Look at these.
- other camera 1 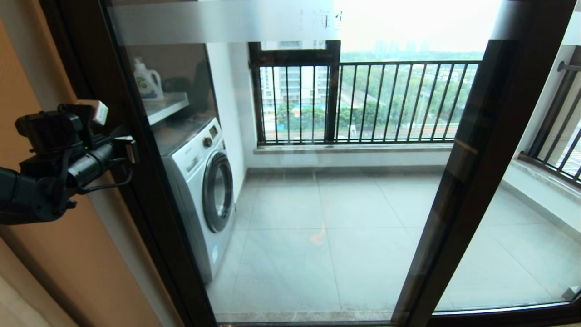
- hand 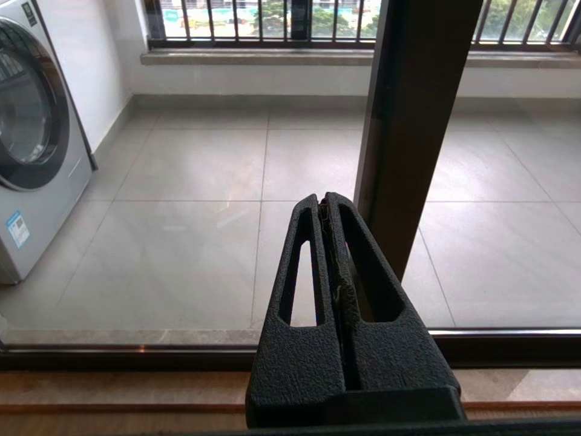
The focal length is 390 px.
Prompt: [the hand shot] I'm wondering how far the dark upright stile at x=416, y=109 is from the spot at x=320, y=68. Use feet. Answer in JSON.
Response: {"answer_ft": 6.3}

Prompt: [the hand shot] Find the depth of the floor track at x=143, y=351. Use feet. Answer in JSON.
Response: {"answer_ft": 3.3}

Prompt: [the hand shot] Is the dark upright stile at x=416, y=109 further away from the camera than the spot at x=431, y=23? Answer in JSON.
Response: {"answer": true}

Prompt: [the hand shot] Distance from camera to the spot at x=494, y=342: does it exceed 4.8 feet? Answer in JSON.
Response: {"answer": false}

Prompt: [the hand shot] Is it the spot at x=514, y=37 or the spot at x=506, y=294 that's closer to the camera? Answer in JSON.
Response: {"answer": "spot at x=506, y=294"}

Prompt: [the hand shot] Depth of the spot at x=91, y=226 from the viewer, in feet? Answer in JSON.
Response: {"answer_ft": 4.9}

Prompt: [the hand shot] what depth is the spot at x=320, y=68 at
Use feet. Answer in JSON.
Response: {"answer_ft": 7.4}

